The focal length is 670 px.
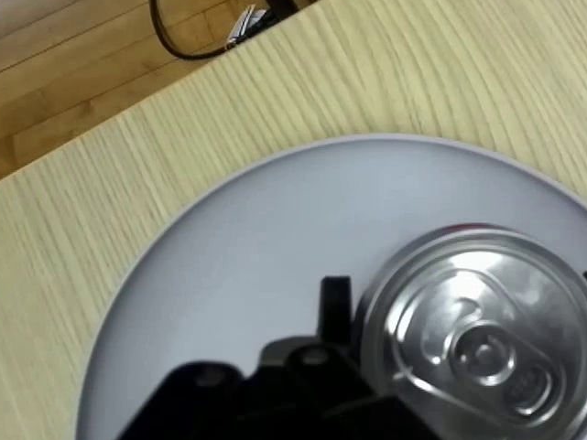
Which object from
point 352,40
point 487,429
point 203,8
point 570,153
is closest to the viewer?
point 487,429

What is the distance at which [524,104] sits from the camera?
0.945 ft

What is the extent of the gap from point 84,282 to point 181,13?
1044 millimetres

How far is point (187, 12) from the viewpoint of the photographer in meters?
1.27

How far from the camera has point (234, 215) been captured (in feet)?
1.01

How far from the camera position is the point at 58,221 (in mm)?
331

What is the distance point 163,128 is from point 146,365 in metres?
0.11

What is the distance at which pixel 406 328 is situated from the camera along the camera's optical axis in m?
0.15

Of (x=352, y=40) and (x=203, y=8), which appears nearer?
(x=352, y=40)

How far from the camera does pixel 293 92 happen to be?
31.2 cm

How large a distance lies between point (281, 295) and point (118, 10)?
115.1 cm

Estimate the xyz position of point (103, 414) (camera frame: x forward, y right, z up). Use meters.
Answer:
(0.307, -0.085, -0.088)

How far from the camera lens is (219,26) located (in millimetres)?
1254

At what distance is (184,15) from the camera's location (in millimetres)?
1275

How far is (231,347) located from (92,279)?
75 millimetres

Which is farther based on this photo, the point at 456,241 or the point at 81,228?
the point at 81,228

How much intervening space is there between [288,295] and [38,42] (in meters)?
1.21

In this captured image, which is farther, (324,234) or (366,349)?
(324,234)

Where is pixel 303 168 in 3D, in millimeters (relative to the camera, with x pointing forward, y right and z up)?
(299, 5, 23)

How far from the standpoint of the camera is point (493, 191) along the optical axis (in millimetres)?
277

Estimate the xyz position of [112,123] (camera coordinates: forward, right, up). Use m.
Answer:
(0.332, -0.086, 0.046)

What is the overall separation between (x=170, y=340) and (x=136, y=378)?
0.02m

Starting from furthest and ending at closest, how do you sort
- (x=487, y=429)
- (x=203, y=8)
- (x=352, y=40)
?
(x=203, y=8) > (x=352, y=40) > (x=487, y=429)
